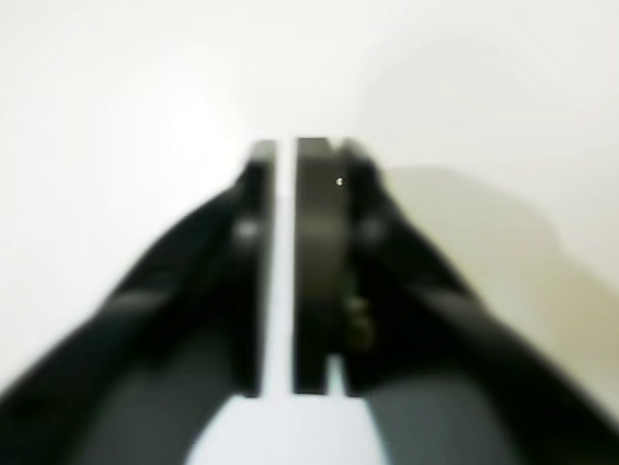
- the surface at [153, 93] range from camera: 15.7 cm
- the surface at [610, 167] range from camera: 12.5 cm
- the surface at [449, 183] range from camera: 13.5 cm
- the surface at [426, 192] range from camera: 13.7 cm
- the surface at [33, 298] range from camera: 17.1 cm
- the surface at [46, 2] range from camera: 16.5 cm
